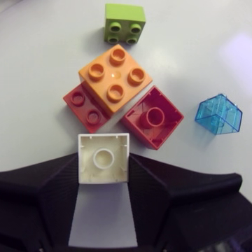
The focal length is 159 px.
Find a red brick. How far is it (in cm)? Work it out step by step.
Position in the image: (83, 108)
Opposite edges: (70, 91), (101, 126)
Size in pixels = √((101 − 70)² + (126 − 91)²) = 47 px
Physical size ≈ 3.0 cm
Distance = focal length × physical size / size in pixels = 159 × 3.0 / 47 = 10.1 cm
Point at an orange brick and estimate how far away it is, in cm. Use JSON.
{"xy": [116, 75], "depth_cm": 8.7}
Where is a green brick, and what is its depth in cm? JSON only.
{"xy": [124, 23], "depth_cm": 10.8}
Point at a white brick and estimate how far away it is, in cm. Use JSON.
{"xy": [103, 159], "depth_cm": 9.6}
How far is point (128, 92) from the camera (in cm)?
8.6
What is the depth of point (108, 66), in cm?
8.8
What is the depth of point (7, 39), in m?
0.131
